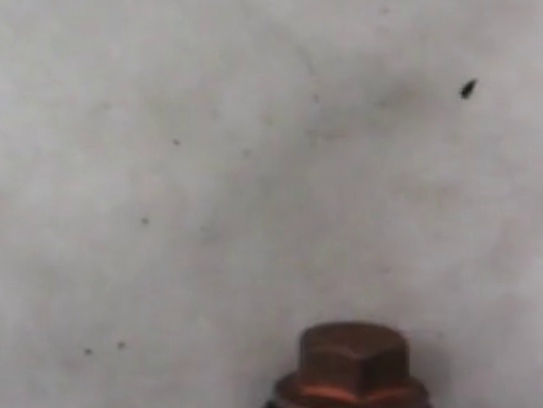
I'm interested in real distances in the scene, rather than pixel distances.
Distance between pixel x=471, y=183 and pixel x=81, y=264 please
0.053 m
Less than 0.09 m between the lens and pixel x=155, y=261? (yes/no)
no
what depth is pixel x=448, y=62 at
0.116 m
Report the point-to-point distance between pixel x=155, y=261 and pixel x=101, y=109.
0.021 m
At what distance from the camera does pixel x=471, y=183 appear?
0.117 m
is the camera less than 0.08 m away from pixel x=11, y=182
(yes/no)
no
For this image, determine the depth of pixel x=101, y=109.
0.114 m
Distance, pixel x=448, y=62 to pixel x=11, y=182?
0.059 m
